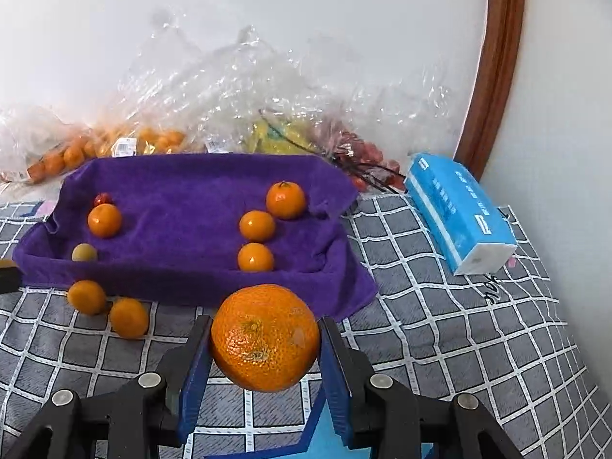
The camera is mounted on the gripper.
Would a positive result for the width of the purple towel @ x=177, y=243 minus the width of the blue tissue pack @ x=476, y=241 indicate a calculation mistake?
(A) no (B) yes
A
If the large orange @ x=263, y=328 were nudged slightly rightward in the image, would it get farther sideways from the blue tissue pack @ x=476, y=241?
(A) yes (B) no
B
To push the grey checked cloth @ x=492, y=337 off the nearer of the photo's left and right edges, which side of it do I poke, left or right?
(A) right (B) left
B
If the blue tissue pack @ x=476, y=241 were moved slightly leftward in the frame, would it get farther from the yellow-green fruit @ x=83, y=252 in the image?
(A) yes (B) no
B
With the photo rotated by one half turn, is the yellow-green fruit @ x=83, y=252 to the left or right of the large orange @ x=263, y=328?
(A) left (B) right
B
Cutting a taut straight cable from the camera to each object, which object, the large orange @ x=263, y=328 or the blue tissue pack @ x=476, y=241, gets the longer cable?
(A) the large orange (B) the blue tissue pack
B
